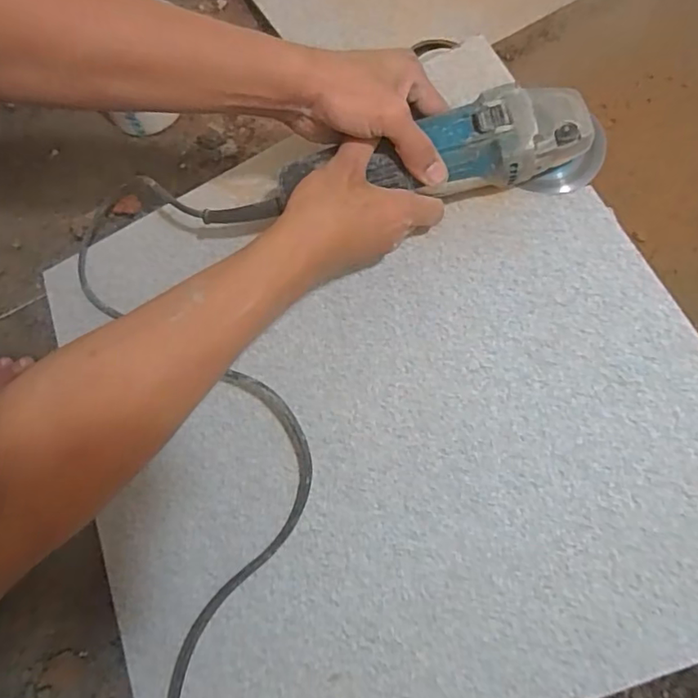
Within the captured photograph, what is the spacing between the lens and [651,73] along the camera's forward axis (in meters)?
0.63

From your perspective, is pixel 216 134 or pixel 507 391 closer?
pixel 507 391

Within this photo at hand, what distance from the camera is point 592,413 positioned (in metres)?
0.42

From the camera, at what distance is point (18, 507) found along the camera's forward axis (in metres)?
0.28

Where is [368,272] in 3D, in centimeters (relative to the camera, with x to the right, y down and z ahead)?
(1.4, -6.9, 48.1)

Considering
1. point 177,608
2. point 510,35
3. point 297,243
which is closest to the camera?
point 297,243

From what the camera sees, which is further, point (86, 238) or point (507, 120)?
point (86, 238)

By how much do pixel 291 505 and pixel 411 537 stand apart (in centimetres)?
9.6

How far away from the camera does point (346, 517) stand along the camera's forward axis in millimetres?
446

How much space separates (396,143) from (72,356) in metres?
0.26

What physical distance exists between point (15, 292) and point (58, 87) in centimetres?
31.5

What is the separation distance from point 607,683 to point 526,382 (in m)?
0.19

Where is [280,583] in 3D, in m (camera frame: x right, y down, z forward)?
(-0.055, 0.175, 0.447)

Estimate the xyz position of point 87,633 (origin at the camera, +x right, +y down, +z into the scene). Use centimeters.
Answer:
(-22.7, 24.0, 49.3)

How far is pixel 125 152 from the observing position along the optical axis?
0.61m

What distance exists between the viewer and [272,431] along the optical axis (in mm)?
472

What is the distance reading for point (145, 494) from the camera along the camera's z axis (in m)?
0.49

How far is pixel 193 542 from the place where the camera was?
18.49 inches

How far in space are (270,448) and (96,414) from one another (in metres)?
0.19

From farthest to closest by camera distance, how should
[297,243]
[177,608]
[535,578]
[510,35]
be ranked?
[510,35], [177,608], [535,578], [297,243]

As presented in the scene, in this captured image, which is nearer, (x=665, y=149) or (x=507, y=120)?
(x=507, y=120)

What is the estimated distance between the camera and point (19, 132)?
613 mm

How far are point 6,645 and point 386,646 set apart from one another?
324mm
